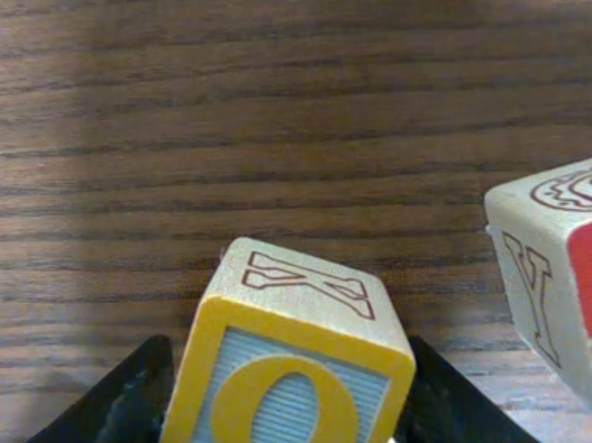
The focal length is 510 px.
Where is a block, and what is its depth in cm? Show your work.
Location: (299, 359)
Edges: (186, 346), (402, 408)
Span in pixels = sqrt((402 - 186)^2 + (408 - 346)^2) = 225 px
Actual span: about 3.2 cm
Distance from the camera = focal length * actual span / span in pixels = 510 * 3.2 / 225 = 7.3 cm
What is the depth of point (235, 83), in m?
0.09
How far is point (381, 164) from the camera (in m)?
0.09
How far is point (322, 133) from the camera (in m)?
0.09
